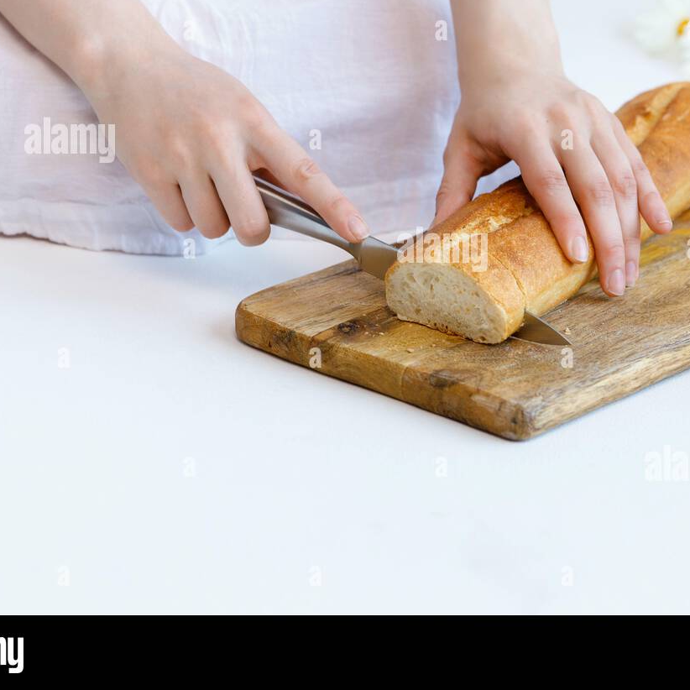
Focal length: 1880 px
> Camera distance of the bread, in cm? Just the number.
104.9
> Find the depth of the kitchen knife. Give it in cm. Just the number.
107.0
> How much is the distance from the kitchen knife at pixel (368, 251) to the bread at pixel (520, 237), in cm? Just the number.
8.9
